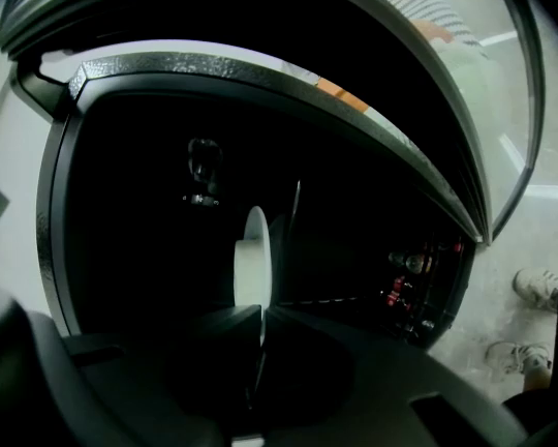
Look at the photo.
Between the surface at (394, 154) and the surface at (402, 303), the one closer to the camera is the surface at (394, 154).
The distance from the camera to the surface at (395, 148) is 11.0 cm.
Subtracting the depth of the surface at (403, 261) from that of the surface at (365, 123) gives -32.9 cm.
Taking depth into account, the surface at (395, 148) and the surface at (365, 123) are 3.9 cm apart.
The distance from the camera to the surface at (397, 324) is 37.5 cm.
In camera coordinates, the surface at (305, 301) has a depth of 45.7 cm.
